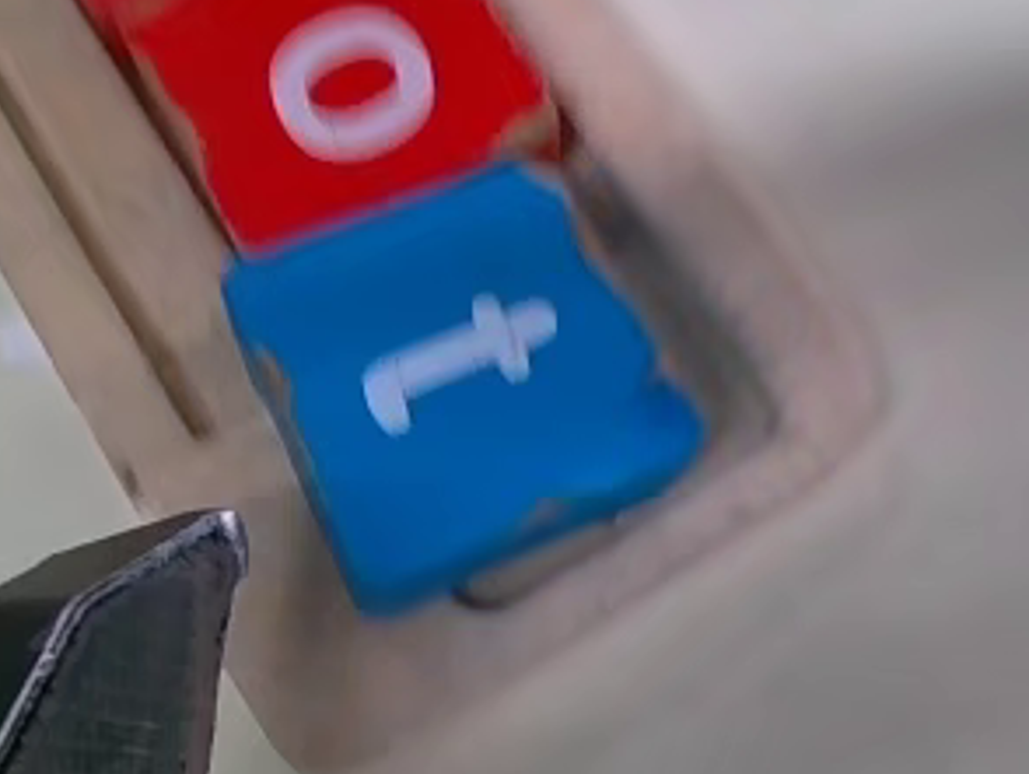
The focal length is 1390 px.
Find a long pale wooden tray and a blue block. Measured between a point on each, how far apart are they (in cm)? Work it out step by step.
Long pale wooden tray: at (103, 239), depth ≈ 12.9 cm
Blue block: at (467, 390), depth ≈ 11.1 cm
Gap in the image plane ≈ 3.9 cm
Depth gap = 12.9 - 11.1 = 1.8 cm
Distance = sqrt(gap in the image plane^2 + depth gap^2) = sqrt(3.9^2 + 1.8^2) = 4.3 cm
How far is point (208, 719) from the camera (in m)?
0.09
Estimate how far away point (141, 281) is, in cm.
12.8
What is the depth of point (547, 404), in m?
0.11
